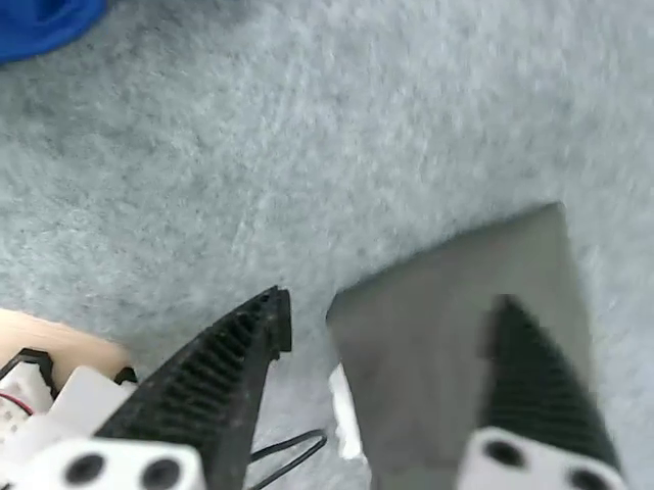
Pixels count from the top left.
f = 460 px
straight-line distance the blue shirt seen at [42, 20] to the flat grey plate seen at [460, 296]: 24.8 cm
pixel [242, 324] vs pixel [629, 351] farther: Pixel [629, 351]
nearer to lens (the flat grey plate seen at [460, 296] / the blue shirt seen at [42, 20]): The blue shirt
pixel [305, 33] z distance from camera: 23.3 cm
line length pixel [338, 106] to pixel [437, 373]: 15.8 cm
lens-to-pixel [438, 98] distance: 25.3 cm
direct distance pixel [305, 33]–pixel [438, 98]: 7.9 cm
